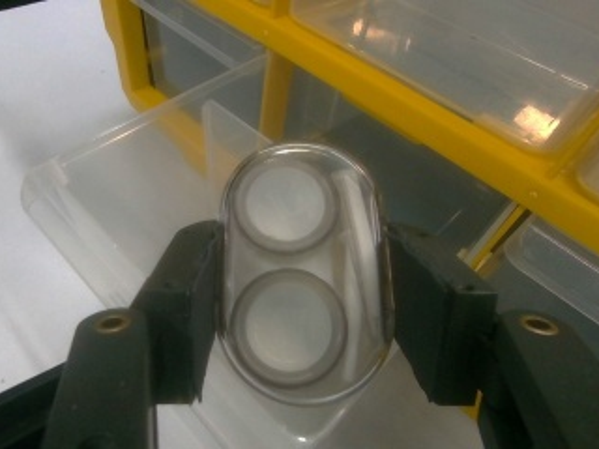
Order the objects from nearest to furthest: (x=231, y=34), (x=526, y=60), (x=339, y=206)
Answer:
(x=339, y=206)
(x=526, y=60)
(x=231, y=34)

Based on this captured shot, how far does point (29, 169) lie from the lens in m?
0.25

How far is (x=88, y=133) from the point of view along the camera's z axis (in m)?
0.28

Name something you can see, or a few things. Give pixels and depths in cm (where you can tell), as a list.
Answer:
- clear oval case (300, 281)
- yellow organizer (431, 103): 14.7 cm

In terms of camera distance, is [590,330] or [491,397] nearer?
[491,397]

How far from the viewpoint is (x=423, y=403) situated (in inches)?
7.96

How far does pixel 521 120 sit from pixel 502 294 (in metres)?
0.07

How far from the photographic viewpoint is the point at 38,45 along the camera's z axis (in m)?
0.34

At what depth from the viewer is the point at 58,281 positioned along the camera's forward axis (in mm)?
208

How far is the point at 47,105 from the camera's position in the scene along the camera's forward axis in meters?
0.29

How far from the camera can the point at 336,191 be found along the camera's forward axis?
84 mm

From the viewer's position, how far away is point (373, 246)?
83 mm

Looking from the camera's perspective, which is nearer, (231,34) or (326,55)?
(326,55)

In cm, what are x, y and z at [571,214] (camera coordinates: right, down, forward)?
(8.0, -0.3, 12.7)

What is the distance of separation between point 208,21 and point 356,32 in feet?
0.27

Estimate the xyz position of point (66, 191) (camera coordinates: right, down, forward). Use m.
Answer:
(-0.075, -0.011, 0.124)

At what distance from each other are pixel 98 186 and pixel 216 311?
20.6 cm

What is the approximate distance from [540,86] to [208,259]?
0.11m
